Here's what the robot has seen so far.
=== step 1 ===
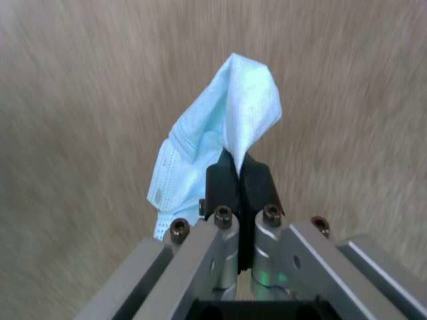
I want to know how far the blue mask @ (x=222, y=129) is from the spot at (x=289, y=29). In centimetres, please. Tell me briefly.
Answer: Estimated: 9.0 cm.
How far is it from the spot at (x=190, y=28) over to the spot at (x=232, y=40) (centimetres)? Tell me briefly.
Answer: About 3.6 cm.
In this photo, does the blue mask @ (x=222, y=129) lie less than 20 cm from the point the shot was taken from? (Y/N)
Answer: Y
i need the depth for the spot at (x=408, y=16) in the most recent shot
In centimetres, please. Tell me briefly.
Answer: About 16.4 cm.
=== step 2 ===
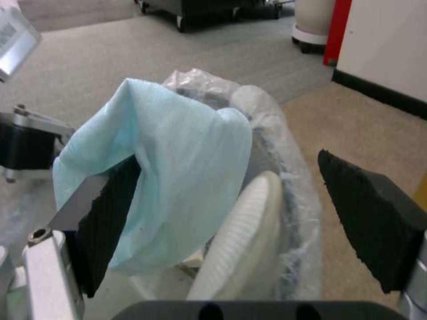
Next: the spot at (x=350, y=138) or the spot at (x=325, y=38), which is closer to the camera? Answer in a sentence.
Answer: The spot at (x=350, y=138) sits closer.
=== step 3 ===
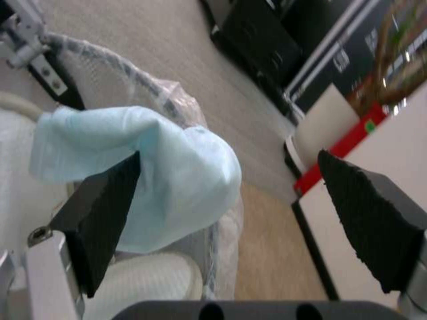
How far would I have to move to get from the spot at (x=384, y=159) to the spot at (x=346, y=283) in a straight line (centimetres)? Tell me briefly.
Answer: 43.7 cm or so.
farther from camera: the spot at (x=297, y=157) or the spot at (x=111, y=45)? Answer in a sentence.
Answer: The spot at (x=297, y=157) is deeper.
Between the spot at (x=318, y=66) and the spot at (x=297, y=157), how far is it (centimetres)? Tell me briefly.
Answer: Around 93.3 cm, point to point.
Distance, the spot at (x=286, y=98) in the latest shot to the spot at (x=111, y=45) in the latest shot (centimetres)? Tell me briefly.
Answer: Just about 173.1 cm.
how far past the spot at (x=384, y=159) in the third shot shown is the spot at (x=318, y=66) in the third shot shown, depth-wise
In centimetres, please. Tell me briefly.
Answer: Approximately 110.5 cm.
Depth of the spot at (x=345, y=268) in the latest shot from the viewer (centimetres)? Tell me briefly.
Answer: 93.3 cm.
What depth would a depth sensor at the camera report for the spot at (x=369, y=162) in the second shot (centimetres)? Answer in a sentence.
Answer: The spot at (x=369, y=162) in the second shot sits about 66.1 cm away.
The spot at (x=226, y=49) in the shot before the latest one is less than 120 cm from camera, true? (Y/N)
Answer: N
